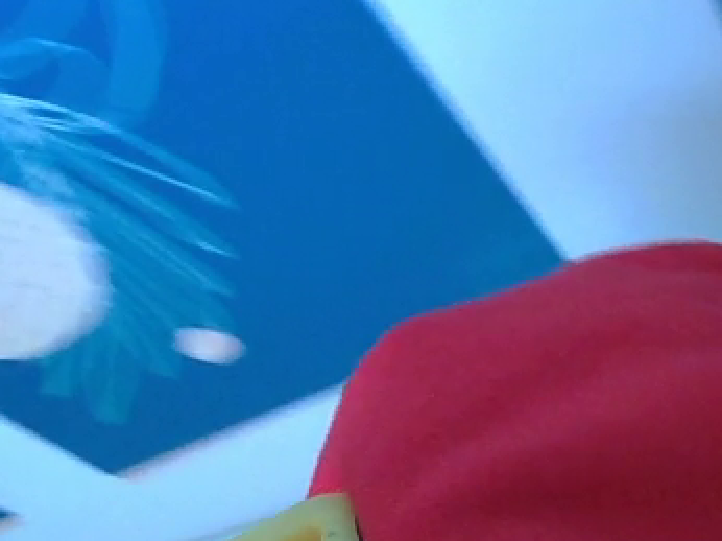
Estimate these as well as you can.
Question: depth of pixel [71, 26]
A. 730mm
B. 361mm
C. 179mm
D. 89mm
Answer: B

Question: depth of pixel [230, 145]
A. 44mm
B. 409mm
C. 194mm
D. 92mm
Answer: B

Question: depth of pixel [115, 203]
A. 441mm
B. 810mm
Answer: A

